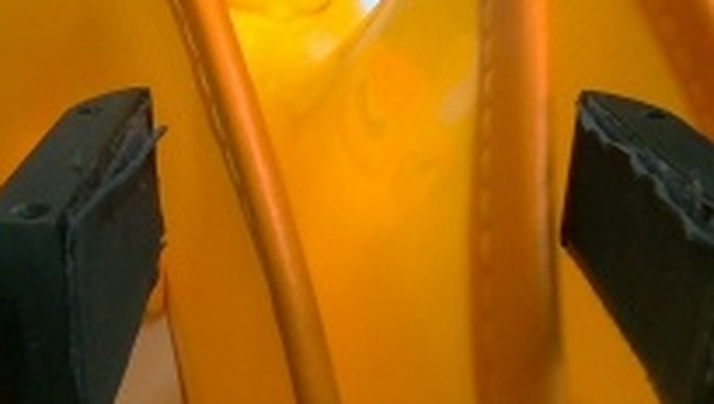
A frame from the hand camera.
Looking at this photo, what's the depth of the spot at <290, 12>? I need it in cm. 25.6
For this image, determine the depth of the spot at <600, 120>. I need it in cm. 10.6
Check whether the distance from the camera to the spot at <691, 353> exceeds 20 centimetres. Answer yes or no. No
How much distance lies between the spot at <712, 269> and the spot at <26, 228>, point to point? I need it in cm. 6.9
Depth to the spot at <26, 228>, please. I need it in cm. 7.3
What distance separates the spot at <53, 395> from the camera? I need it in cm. 7.9
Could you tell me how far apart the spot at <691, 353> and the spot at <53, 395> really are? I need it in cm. 6.8
